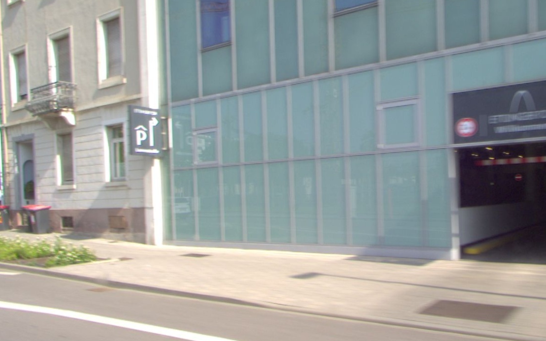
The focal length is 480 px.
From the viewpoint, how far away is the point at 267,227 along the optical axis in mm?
14098

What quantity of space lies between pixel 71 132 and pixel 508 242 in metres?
16.9

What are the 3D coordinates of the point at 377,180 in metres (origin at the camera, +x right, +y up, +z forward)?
(2.61, -0.22, 11.78)

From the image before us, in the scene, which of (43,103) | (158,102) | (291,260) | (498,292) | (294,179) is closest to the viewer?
(498,292)

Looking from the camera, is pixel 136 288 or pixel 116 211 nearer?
pixel 136 288

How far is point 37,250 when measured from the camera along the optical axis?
1465 centimetres

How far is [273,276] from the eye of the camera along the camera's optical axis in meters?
10.1

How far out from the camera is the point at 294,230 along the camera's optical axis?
44.3ft

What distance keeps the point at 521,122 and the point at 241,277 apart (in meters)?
6.63

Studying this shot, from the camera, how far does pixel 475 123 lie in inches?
403

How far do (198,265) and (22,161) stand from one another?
15.3 meters

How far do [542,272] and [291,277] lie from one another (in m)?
4.96

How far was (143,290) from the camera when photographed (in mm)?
9701

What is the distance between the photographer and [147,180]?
17.3 metres

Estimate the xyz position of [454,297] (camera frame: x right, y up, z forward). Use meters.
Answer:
(2.89, -1.95, 7.31)

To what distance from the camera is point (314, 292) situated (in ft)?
27.4

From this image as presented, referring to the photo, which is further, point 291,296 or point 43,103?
point 43,103

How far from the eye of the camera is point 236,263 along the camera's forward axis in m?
12.1

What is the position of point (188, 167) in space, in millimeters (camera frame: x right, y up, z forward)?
(-2691, 71, 16442)

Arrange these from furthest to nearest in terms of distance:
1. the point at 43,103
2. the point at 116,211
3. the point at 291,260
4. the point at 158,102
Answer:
the point at 43,103, the point at 116,211, the point at 158,102, the point at 291,260

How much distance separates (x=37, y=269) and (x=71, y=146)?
960cm

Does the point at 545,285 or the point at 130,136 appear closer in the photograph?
the point at 545,285

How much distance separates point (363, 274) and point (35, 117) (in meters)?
18.0
